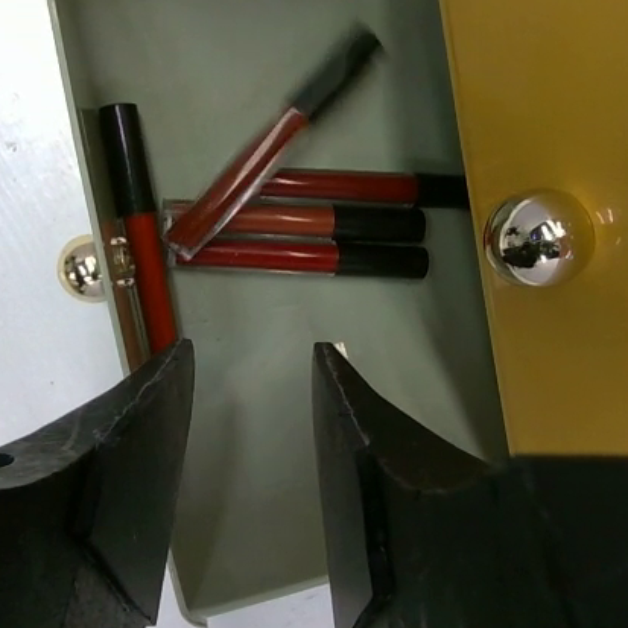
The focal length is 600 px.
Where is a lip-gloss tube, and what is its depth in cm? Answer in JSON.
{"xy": [241, 180], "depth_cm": 22.1}
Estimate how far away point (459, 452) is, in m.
0.082
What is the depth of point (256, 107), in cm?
23.1
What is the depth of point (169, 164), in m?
0.227
